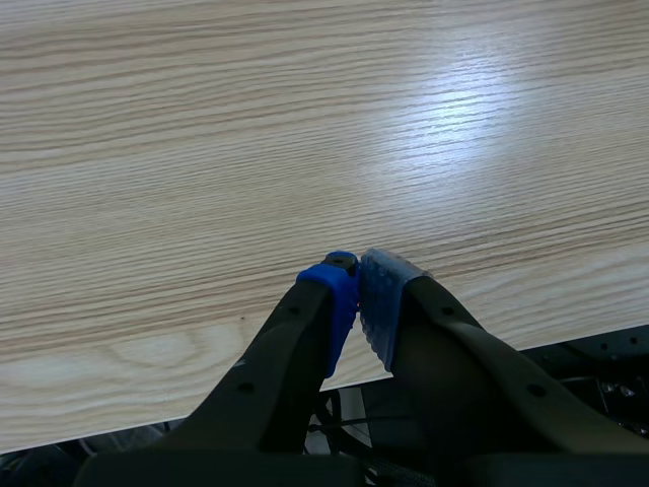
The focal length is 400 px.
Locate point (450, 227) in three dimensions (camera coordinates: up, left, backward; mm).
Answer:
(11, -56, -182)

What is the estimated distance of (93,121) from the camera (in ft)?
0.63

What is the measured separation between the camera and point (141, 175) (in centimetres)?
18.6

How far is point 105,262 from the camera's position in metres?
0.18

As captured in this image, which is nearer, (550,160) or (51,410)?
(51,410)

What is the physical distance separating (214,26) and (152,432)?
0.20 metres

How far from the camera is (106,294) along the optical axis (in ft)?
0.57

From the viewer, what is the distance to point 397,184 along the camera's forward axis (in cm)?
18.6

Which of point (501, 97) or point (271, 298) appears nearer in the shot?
point (271, 298)

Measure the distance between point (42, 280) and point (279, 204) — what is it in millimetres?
111

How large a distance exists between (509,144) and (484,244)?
0.05 m

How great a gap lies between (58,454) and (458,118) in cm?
23.2

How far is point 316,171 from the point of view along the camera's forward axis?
0.613 feet

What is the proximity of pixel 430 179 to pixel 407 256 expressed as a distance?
39 millimetres

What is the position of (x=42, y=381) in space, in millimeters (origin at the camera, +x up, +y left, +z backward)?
(-55, 121, -167)

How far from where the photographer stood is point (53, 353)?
0.556ft

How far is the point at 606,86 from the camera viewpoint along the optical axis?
0.20 metres

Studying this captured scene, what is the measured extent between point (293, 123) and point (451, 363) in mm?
146

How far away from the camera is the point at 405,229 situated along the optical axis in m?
0.18

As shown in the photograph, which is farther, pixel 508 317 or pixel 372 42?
pixel 372 42

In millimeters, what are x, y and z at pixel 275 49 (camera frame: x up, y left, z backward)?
(103, 27, -201)
